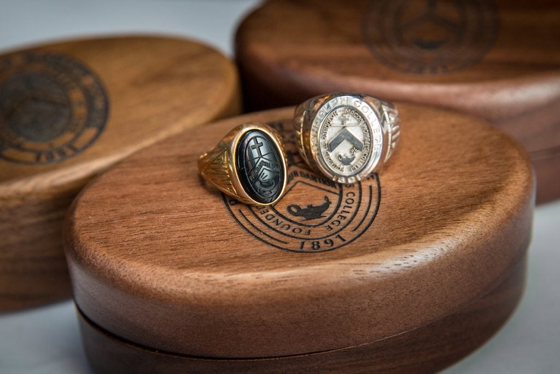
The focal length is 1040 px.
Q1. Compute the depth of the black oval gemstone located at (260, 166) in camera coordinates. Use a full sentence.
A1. The camera sees the black oval gemstone located at (260, 166) at a depth of 22.8 cm.

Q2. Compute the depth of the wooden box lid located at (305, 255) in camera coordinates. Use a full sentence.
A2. The camera sees the wooden box lid located at (305, 255) at a depth of 21.5 cm.

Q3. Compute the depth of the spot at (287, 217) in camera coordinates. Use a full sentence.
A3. The camera sees the spot at (287, 217) at a depth of 22.9 cm.

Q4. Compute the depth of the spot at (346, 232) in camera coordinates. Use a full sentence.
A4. The camera sees the spot at (346, 232) at a depth of 22.1 cm.

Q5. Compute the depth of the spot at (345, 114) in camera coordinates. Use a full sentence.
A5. The camera sees the spot at (345, 114) at a depth of 23.4 cm.

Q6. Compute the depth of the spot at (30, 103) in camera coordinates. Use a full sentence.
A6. The camera sees the spot at (30, 103) at a depth of 28.2 cm.

